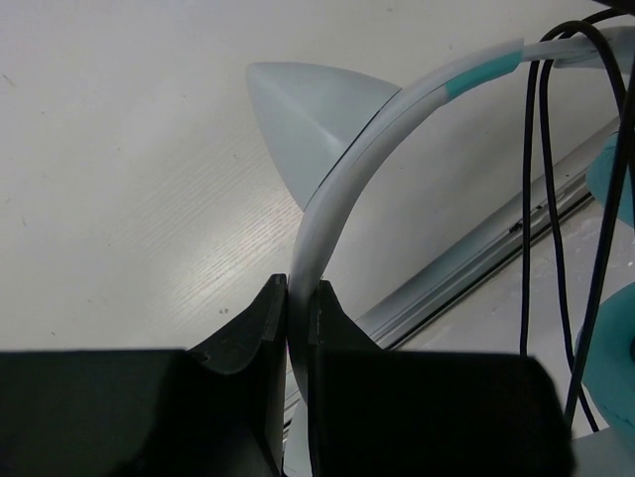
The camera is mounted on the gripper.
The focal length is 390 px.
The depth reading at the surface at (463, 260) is 35 centimeters.
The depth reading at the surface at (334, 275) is 35 centimeters.
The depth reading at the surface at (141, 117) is 35 centimeters.
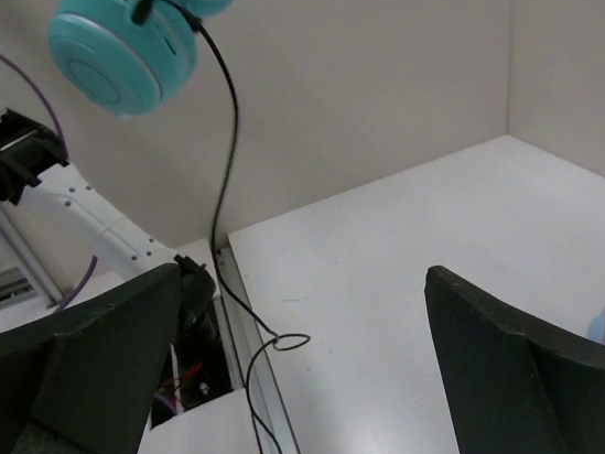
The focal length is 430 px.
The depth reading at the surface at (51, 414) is 8 centimeters.
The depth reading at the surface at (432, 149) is 97 centimeters.
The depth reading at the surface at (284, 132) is 84 centimeters.
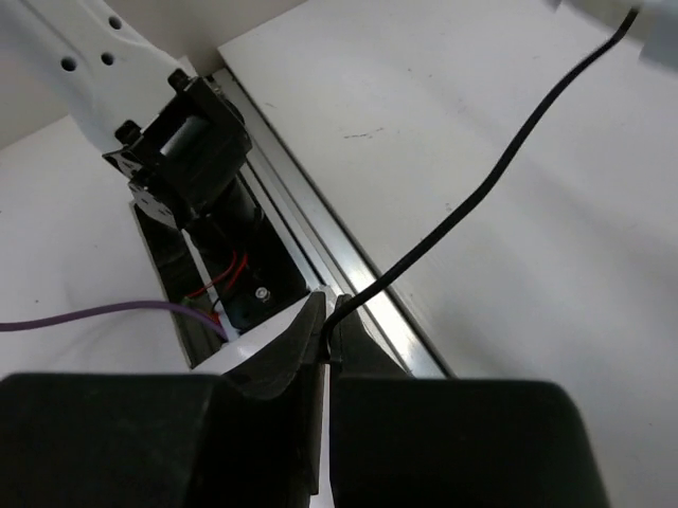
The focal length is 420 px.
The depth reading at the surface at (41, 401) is 3 centimeters.
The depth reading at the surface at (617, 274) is 31 centimeters.
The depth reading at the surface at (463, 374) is 29 centimeters.
